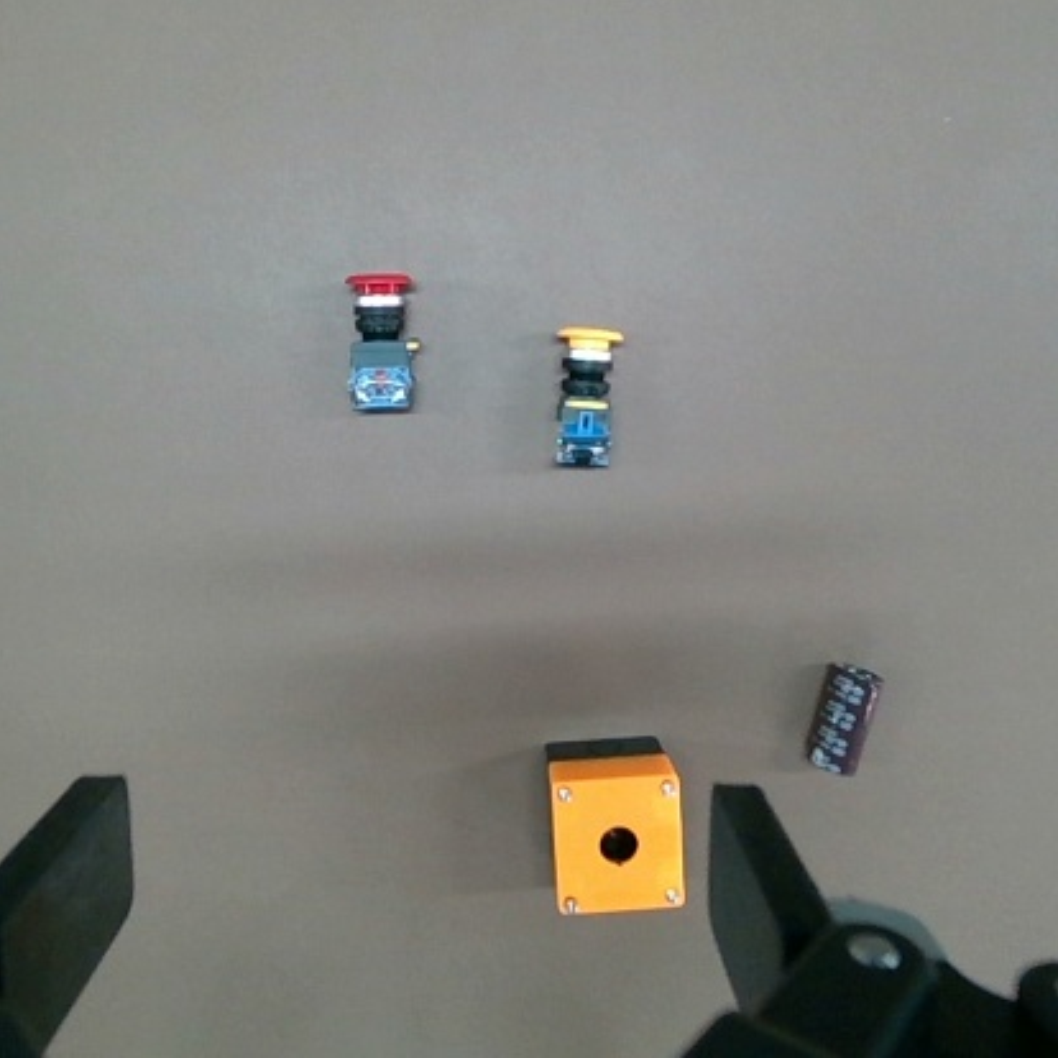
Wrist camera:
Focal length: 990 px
Give me the range from the camera to the orange box. Report lengths in cm. Answer in JSON.
Answer: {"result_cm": 55.6}
With the gripper opened to 6 cm, will the orange box fit between the fingers? Answer in JSON.
Answer: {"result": false}
